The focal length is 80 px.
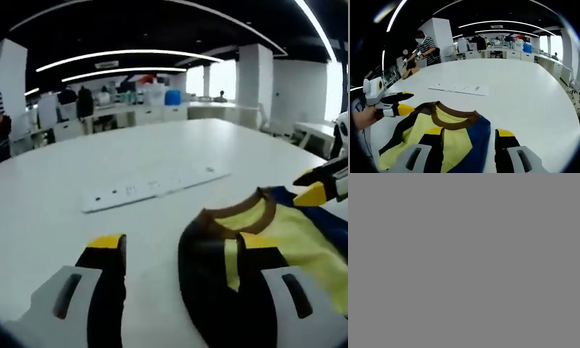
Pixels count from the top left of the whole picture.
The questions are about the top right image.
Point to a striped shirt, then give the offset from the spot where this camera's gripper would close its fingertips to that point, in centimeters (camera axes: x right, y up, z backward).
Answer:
[427,46], offset (-73.5, 88.3, -89.6)

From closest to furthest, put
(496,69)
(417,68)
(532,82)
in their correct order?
(532,82) < (496,69) < (417,68)

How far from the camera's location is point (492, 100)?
21.4cm

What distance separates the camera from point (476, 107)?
0.204 m

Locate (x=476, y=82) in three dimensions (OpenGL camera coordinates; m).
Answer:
(0.034, 0.044, -0.317)

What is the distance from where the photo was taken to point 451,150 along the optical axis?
0.370 ft

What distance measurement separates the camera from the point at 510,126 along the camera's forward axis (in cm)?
13.6

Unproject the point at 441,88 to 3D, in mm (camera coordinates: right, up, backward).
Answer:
(-117, 20, -324)

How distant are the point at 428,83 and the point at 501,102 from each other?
426mm

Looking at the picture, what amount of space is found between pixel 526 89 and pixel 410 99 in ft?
1.665

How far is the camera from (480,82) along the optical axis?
31.8 centimetres

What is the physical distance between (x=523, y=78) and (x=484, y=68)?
0.247 m

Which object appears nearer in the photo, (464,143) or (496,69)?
(464,143)

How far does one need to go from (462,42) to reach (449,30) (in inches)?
49.49

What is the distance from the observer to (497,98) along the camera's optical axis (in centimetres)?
21.7

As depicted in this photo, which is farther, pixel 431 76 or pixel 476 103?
pixel 431 76

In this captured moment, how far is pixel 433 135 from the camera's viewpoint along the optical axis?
8.0 cm

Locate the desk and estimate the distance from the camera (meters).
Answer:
[522, 93], 0.209 meters

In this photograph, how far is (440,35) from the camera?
1944 mm
